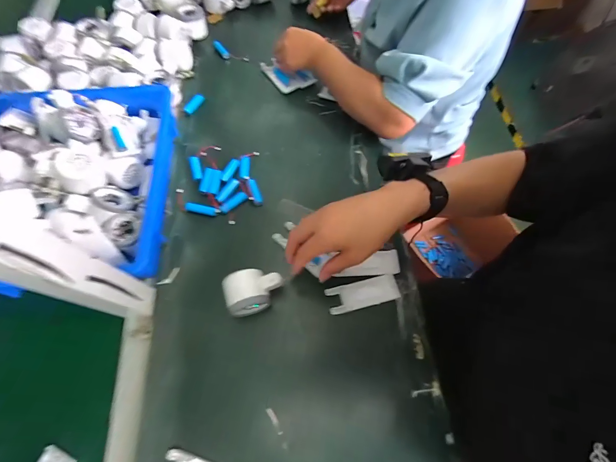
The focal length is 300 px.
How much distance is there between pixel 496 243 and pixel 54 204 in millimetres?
1429

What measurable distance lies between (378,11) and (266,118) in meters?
0.302

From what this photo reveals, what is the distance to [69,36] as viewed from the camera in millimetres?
677

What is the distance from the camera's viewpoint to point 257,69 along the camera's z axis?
694 mm

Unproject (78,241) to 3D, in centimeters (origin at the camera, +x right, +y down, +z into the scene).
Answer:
(-31.1, 1.4, 41.1)

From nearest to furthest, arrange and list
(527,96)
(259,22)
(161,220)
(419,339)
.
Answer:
(419,339), (161,220), (259,22), (527,96)

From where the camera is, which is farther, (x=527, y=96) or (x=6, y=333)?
(x=527, y=96)

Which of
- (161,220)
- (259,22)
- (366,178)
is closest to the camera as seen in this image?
(161,220)

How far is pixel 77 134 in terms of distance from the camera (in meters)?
0.501

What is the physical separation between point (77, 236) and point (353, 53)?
0.699 meters

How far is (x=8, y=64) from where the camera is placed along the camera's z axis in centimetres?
63.7

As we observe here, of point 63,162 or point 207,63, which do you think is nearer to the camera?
point 63,162

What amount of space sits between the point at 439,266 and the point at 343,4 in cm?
104.0

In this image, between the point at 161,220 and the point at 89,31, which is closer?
the point at 161,220

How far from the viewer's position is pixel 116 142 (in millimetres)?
511

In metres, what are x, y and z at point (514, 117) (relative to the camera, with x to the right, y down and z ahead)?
(1.154, -0.637, 1.693)

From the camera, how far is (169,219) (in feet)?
1.694

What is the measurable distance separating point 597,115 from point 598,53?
32.1 centimetres

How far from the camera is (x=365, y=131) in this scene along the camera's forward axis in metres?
0.610

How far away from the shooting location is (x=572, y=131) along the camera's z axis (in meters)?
1.440

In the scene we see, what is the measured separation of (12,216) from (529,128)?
2.059 m

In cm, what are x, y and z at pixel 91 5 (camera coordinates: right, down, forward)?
(-88.5, -92.3, 123.7)

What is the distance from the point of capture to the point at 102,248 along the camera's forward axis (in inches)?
17.17
